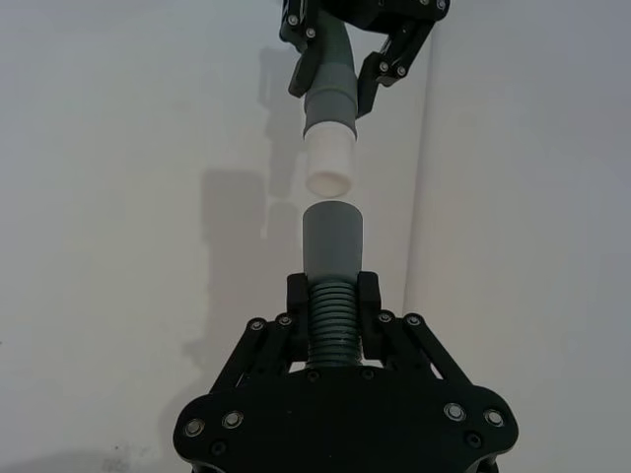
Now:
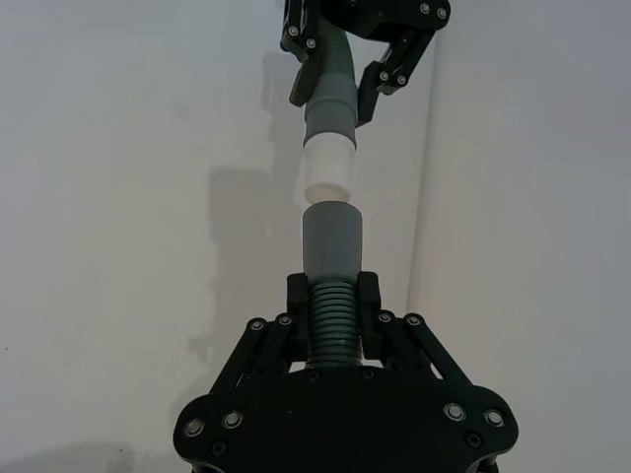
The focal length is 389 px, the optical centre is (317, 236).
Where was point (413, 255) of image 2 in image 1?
[410, 254]
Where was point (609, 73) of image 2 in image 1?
[605, 72]
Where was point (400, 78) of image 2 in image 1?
[400, 69]
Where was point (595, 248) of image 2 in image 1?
[592, 246]
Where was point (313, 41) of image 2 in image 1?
[312, 31]
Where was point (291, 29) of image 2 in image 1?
[290, 17]
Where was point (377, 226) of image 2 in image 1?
[374, 224]
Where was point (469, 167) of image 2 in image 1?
[466, 165]
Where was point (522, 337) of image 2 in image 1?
[520, 335]
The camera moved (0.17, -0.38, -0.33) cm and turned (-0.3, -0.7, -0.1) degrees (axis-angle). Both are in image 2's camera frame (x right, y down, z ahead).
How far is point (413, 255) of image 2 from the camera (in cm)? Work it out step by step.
Same point in image 1: (410, 254)
Lens distortion: small
With the camera's turn undone = (410, 254) rotated by (0.3, 0.7, 0.1) degrees = (415, 252)
Disparity in y = 252 - 255 = -3 px, too small to triangulate
Estimated depth ~ 42.6 cm
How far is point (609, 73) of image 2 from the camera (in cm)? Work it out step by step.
Same point in image 1: (605, 72)
Lens distortion: small
With the camera's turn undone = (605, 72) rotated by (0.3, 0.7, 0.1) degrees = (613, 69)
Disparity in x = 613 - 609 = 4 px, too small to triangulate
Estimated depth ~ 37.8 cm
